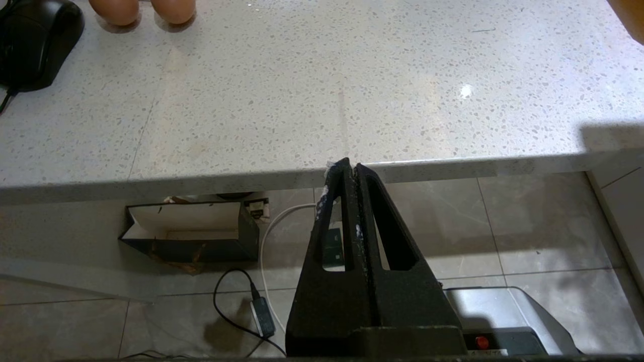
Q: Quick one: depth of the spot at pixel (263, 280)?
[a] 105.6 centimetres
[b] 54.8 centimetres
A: a
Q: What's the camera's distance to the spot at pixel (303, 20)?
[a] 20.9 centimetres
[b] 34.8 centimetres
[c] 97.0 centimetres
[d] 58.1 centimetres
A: b
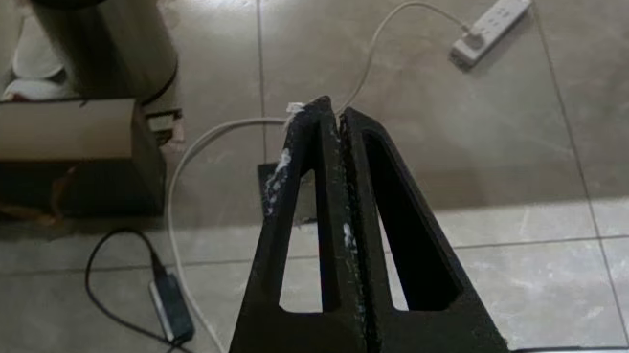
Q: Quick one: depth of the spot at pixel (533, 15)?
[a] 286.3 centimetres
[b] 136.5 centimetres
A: b
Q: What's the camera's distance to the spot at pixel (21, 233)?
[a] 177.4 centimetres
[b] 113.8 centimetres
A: b
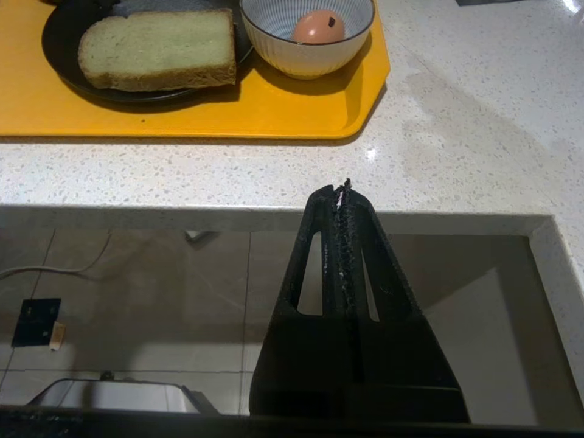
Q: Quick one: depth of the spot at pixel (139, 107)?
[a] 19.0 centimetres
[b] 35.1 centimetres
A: b
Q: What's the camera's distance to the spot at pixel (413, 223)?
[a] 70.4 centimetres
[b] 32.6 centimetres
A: b
